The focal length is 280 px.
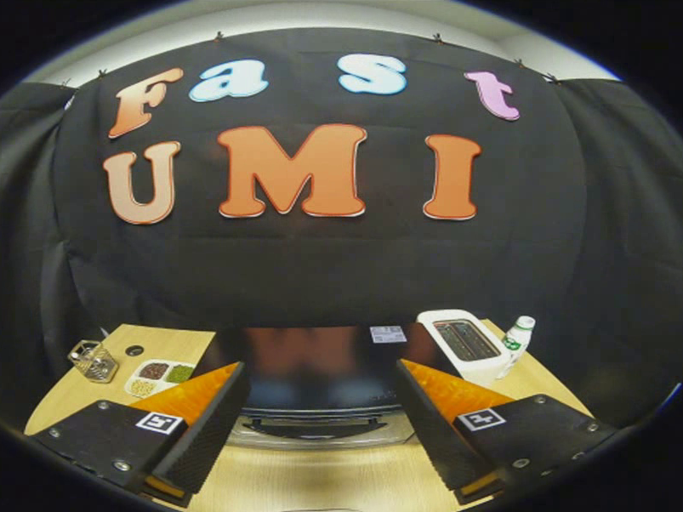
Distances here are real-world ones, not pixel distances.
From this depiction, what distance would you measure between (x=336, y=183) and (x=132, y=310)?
877mm

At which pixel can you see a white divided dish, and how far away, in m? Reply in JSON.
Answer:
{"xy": [158, 376], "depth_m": 0.477}

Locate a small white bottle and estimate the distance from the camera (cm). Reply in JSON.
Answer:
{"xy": [517, 337], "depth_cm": 47.8}

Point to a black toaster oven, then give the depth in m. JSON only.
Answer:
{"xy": [315, 362], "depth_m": 0.363}

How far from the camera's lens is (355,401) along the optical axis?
0.283m

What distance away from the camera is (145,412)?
0.064 m

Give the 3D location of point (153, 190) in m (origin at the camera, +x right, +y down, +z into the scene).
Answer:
(-0.549, -0.233, 0.666)

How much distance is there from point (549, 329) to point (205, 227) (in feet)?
4.263

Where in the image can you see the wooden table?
(315, 481)

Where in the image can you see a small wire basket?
(93, 360)

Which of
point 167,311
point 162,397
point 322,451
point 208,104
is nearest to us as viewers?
point 162,397

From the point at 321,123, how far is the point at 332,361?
613 millimetres

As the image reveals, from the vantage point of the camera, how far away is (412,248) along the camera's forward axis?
0.775 metres

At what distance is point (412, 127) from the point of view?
64.8 centimetres

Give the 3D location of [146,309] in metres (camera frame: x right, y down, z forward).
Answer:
(-0.688, 0.208, 0.793)

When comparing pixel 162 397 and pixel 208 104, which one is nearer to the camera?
pixel 162 397

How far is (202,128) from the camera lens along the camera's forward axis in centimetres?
61.2

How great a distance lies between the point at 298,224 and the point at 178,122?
49.9cm

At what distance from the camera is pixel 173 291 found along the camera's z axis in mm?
776

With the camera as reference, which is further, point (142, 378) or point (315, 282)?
point (315, 282)

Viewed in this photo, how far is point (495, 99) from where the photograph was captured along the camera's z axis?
626 millimetres

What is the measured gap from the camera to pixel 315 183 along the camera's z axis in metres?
0.692

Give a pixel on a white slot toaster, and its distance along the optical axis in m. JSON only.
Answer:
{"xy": [463, 344], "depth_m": 0.469}
